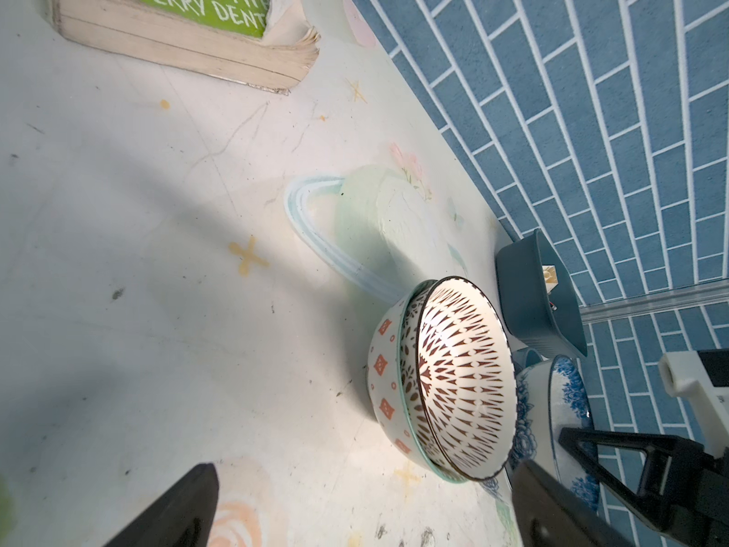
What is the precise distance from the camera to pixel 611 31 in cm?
36.8

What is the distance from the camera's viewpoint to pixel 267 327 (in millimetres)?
172

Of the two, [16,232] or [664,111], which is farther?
[664,111]

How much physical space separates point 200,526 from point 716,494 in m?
0.298

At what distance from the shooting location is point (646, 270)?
0.664m

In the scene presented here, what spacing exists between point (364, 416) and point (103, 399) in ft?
0.477

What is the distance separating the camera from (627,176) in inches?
19.73

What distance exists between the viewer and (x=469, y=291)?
212 mm

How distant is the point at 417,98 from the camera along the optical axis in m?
0.428

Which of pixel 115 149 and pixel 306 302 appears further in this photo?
pixel 306 302

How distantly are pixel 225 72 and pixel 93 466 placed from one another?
19.4 cm

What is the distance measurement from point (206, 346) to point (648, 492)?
30.9 cm

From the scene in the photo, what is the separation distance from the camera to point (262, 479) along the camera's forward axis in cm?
14.8

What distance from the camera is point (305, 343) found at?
0.615ft

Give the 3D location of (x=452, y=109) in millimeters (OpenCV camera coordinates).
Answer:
(127, -222, 461)

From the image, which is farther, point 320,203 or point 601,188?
point 601,188

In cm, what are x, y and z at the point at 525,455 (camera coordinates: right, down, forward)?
(13.7, 14.5, 25.2)

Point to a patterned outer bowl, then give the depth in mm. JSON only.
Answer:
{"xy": [385, 379], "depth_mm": 165}
